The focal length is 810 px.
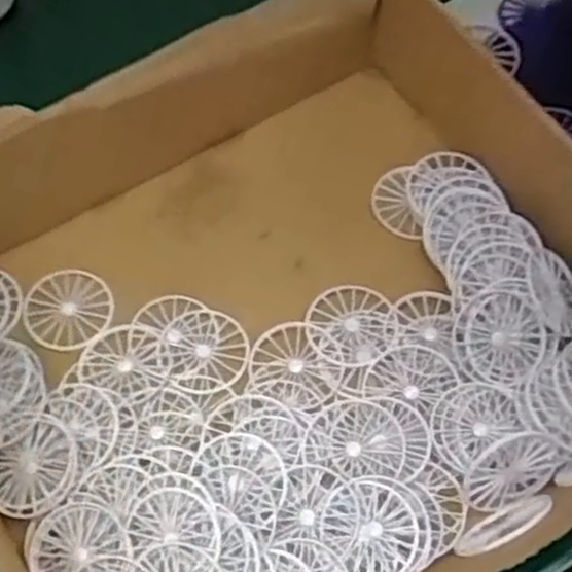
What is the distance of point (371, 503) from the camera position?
39.0 centimetres

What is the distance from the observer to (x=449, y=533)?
0.398m

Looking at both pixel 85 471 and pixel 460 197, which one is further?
pixel 460 197

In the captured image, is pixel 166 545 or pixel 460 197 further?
pixel 460 197

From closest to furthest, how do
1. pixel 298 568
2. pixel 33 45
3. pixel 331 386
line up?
1. pixel 298 568
2. pixel 331 386
3. pixel 33 45

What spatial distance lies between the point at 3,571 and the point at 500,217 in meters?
0.326

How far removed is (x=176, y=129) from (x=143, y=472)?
0.683 ft

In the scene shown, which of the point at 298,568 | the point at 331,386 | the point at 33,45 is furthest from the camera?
the point at 33,45

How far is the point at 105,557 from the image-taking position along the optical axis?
377mm

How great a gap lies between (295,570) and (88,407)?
0.140 metres

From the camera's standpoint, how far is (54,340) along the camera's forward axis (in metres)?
0.457

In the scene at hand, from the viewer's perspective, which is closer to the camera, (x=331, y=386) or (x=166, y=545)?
(x=166, y=545)

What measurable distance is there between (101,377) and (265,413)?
0.095 m

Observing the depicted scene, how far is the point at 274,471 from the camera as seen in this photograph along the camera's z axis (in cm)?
39.9

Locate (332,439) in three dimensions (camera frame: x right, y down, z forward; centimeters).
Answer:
(2.4, 7.8, 41.1)

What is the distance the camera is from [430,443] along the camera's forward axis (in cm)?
41.3

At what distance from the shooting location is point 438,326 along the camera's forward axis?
1.500 ft

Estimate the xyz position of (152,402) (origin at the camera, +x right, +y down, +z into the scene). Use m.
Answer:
(-0.072, 0.063, 0.434)

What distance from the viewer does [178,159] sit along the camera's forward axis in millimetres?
516

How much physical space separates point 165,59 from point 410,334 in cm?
20.4

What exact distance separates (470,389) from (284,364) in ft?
0.327

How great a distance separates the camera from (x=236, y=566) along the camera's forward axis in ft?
1.215

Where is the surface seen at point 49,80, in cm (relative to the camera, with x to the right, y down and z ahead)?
(-17.4, -15.0, 61.7)
